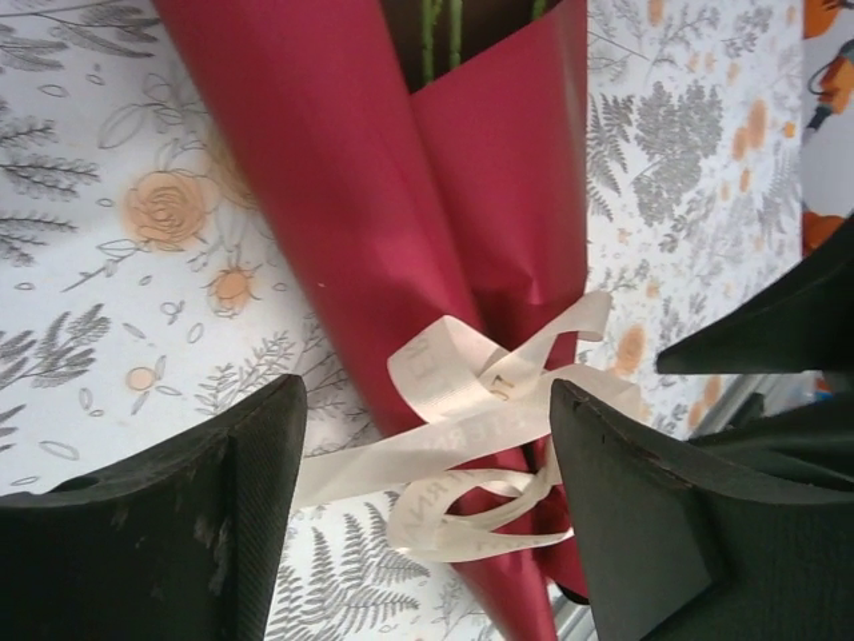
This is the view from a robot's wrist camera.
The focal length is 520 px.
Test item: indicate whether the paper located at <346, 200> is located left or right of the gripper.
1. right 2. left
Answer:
2. left
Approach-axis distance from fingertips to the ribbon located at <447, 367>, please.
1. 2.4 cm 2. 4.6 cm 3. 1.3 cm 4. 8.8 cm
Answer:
1. 2.4 cm
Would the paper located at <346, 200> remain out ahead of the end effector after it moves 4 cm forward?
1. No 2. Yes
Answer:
2. Yes
